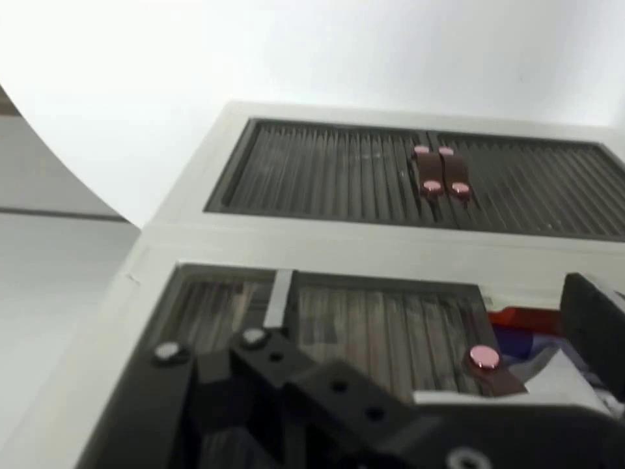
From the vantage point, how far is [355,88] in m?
0.566

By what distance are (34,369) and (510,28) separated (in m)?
0.749

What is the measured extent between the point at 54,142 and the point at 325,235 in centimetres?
47.0

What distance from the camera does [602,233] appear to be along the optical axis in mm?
367

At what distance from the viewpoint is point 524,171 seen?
1.509 feet

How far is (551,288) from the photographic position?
1.035 feet

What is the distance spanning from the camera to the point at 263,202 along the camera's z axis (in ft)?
1.356

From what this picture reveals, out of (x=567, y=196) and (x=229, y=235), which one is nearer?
(x=229, y=235)

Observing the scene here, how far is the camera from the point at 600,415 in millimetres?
92

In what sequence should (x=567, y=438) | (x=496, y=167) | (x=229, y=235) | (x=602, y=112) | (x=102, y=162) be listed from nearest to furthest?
(x=567, y=438) → (x=229, y=235) → (x=496, y=167) → (x=602, y=112) → (x=102, y=162)

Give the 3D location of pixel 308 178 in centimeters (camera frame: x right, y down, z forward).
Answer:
(-0.3, -5.2, 44.9)

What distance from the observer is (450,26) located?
515 mm

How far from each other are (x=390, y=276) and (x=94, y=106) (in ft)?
1.571

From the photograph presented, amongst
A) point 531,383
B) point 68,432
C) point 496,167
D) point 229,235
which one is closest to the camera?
point 68,432

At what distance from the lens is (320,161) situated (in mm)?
478

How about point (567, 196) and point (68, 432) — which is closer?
point (68, 432)

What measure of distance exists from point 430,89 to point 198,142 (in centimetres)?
30.1

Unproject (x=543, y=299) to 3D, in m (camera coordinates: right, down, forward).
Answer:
(0.155, 0.044, 0.313)

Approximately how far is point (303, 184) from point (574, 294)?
1.024 ft

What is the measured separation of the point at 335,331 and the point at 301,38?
37.8 centimetres

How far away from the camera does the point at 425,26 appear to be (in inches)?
20.40

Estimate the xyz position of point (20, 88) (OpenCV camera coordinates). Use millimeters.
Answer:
(-361, -182, 616)

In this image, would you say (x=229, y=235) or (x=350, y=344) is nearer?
(x=350, y=344)
